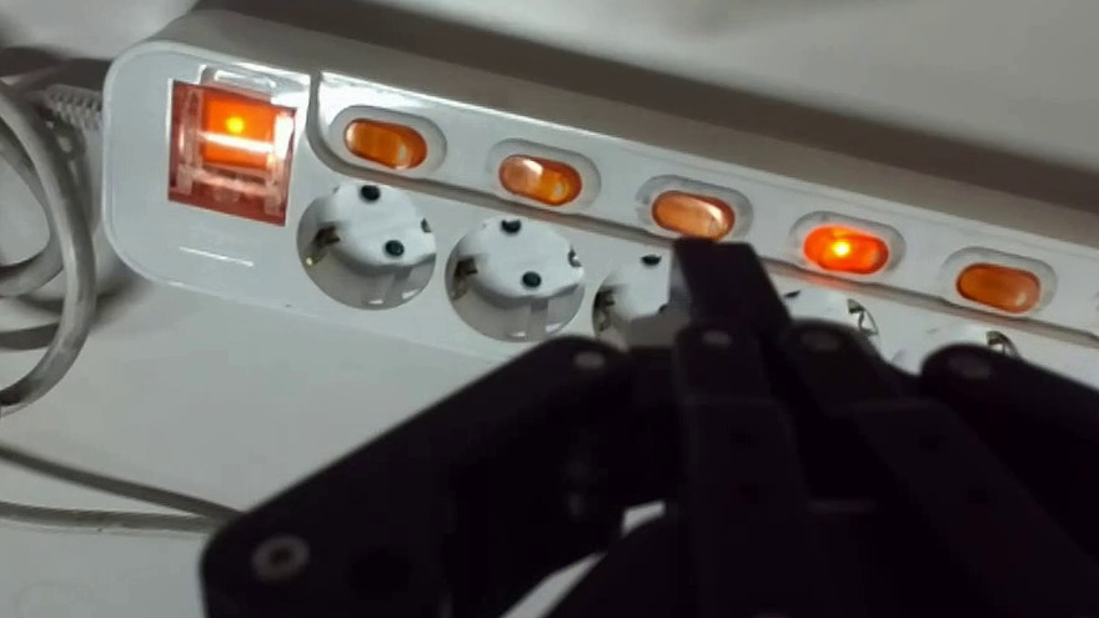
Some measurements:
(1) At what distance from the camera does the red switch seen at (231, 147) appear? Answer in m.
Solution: 0.245 meters
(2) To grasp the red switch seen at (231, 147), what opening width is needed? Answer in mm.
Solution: 32 millimeters
